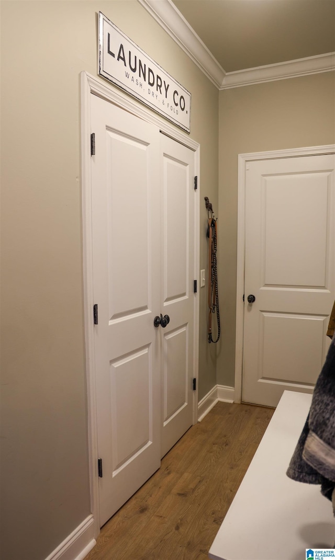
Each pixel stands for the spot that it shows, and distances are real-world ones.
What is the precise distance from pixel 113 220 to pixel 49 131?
526mm

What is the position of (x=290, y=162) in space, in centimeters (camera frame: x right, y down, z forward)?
(99, -95, 305)

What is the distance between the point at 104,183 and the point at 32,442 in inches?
44.8

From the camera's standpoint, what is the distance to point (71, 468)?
1619mm

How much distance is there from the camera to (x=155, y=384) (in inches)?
90.7

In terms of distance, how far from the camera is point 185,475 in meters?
2.30

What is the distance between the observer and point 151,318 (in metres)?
2.22

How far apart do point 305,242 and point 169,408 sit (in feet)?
5.51

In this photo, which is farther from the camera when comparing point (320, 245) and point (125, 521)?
point (320, 245)

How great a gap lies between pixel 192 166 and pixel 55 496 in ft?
7.25

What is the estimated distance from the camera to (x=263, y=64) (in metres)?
2.98

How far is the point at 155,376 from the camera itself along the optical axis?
230 centimetres

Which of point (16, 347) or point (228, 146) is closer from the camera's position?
point (16, 347)

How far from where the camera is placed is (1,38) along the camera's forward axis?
1.22m

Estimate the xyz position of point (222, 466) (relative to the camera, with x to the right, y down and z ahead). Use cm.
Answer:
(35, 118, 238)

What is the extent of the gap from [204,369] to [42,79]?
2.44 m

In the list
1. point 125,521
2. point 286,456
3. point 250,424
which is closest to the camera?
point 286,456

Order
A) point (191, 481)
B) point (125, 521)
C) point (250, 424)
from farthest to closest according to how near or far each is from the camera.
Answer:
point (250, 424)
point (191, 481)
point (125, 521)

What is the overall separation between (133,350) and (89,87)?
130 centimetres

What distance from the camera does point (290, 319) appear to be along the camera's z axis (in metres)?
3.16

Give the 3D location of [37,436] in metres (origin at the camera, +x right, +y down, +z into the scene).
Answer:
(-0.49, 0.60, 1.43)

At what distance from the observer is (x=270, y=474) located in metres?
1.13

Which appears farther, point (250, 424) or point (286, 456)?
point (250, 424)
